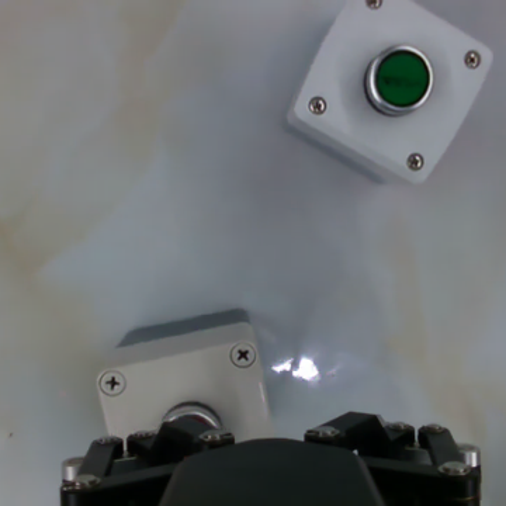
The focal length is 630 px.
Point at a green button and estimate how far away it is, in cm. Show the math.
Location: (404, 72)
Endpoints: (403, 51), (403, 107)
Span in the image = 107 - 51 = 56 px
Physical span ≈ 2.4 cm
Distance = focal length · physical span / span in the image = 630 · 2.4 / 56 = 27.0 cm
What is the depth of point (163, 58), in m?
0.35
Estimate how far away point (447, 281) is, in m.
0.38
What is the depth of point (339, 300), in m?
0.38
